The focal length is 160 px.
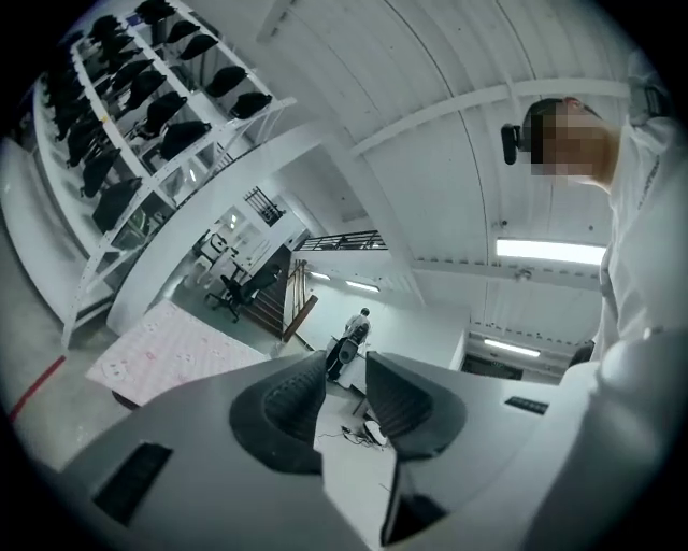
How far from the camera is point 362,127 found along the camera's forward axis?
154.1 centimetres

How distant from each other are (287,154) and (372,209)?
1.335m

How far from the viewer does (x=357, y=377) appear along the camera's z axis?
303.4cm

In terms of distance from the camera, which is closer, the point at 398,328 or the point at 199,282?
the point at 199,282

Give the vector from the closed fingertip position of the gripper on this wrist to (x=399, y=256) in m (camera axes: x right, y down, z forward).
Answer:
(0.907, -0.349, 2.619)

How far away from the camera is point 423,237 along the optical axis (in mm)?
2424

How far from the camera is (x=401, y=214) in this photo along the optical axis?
7.672 feet

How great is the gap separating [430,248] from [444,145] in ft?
5.168

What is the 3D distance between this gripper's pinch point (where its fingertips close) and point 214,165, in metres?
1.495

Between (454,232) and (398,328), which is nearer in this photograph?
(454,232)

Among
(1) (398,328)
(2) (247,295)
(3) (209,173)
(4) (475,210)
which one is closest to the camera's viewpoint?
(3) (209,173)

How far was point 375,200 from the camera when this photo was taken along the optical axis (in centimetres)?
213.3

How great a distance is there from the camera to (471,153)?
1.135 m

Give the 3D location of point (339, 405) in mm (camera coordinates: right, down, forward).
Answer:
(-131, 2314, 2389)

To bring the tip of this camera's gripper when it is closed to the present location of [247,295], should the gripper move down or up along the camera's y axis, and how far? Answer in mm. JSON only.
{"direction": "down", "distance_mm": 291}

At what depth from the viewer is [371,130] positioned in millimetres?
1523

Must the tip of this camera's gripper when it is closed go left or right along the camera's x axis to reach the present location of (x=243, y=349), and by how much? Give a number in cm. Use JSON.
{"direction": "left", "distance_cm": 62.3}

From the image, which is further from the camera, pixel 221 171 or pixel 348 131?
pixel 348 131

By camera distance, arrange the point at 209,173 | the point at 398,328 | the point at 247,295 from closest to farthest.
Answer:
1. the point at 209,173
2. the point at 247,295
3. the point at 398,328

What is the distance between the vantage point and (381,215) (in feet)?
7.409

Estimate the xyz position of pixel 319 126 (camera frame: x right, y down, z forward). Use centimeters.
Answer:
(-30.4, -167.2, 145.2)

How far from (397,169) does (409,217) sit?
2.489ft

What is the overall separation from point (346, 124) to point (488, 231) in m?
2.220

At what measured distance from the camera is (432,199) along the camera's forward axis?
1.842 metres

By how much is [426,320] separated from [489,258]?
1800 millimetres

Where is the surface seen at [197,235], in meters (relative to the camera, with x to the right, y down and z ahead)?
(-1.159, -0.299, 0.977)

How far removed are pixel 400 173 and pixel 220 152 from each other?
1.914 meters
